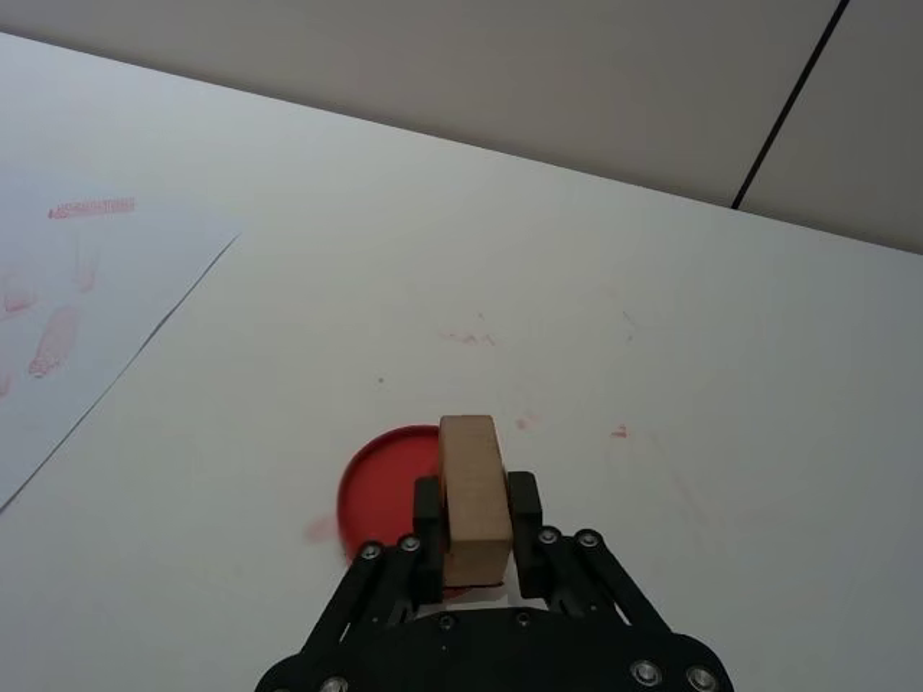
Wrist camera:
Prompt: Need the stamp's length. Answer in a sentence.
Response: The actual length of the stamp is close to 5.0 centimetres.

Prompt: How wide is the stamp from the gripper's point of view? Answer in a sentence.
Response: The real-world width of the stamp is close to 1.8 centimetres.

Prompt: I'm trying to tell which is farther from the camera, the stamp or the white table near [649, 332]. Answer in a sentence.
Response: Measured from the camera, the farther of the stamp and the white table is the white table.

